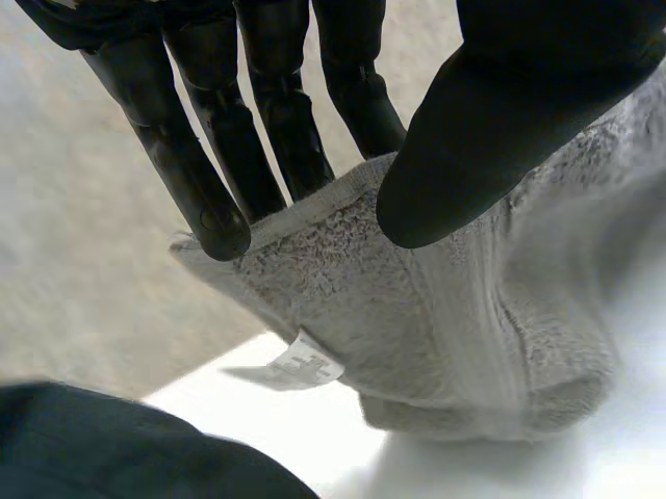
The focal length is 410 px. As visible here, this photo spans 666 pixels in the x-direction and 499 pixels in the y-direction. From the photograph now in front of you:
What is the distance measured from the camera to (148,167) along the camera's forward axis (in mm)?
607

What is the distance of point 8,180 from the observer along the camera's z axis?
545mm

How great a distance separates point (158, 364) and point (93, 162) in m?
0.321

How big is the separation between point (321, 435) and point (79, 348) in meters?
0.399

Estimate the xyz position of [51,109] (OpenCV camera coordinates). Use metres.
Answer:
(-0.387, -0.197, 0.554)

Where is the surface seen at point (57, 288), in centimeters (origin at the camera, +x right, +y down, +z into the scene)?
(-39.7, 5.1, 58.2)

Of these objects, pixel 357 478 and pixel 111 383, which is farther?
pixel 111 383

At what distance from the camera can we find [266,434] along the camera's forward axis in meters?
0.463

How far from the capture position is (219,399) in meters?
0.551

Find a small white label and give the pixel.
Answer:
(297,367)

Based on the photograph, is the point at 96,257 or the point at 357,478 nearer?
the point at 357,478

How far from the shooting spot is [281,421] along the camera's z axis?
47.5cm

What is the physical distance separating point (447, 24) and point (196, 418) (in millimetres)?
799

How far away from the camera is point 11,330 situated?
56.7 cm

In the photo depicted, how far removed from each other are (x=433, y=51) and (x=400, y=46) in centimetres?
7.3

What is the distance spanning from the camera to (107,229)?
59.7 centimetres

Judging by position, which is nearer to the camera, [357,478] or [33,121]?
[357,478]

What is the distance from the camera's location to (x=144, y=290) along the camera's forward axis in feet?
2.053
